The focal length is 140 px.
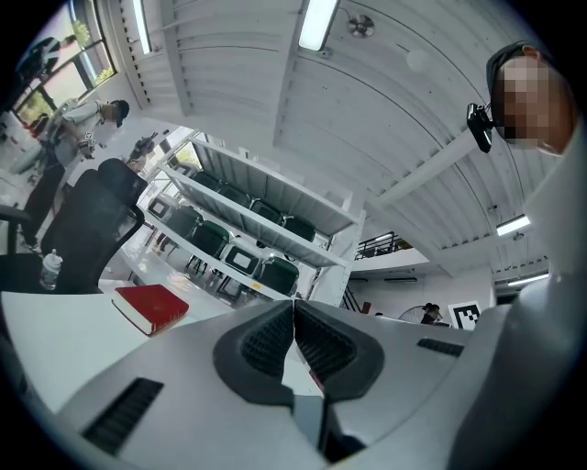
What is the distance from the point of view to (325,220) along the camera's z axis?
157.5cm

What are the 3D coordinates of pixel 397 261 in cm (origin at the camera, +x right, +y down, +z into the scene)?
(308.7, 86.6, 357.1)

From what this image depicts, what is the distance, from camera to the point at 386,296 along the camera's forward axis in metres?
4.462

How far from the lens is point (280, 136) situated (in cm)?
201.7

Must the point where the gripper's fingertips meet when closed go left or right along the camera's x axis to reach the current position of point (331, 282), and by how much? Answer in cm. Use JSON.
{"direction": "right", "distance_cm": 34.7}

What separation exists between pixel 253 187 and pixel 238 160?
1.339 ft

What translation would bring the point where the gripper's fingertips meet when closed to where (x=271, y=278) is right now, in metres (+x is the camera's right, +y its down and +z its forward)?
(-0.191, 0.320, 0.969)

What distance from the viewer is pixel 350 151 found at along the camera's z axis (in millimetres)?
1771

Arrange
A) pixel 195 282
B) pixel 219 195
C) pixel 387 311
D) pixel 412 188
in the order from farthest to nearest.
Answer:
pixel 387 311 → pixel 195 282 → pixel 412 188 → pixel 219 195

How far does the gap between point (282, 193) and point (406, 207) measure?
2.256 meters

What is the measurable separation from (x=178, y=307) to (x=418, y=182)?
8.307ft

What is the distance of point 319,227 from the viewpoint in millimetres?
1771

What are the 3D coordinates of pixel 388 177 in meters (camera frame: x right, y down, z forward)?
(1.451, -0.849, 1.833)

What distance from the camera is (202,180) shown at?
117.5 cm

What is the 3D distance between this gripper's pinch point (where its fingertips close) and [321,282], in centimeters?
151.9

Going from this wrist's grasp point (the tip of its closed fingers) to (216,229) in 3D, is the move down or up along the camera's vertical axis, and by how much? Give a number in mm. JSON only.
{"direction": "up", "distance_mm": 74}

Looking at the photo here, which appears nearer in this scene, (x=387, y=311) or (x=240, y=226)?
(x=240, y=226)

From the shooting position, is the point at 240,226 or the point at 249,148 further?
the point at 249,148

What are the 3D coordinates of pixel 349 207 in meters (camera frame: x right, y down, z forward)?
(0.815, -0.361, 1.954)

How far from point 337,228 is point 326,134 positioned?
1.348 metres

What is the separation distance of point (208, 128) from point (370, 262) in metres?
6.136

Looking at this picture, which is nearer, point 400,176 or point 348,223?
point 348,223

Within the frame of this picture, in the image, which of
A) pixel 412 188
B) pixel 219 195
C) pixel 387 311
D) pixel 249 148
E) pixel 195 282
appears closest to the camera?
pixel 219 195

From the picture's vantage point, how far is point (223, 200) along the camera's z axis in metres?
1.024

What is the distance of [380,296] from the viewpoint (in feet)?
15.658

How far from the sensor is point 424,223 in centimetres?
214.3

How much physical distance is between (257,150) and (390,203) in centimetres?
233.3
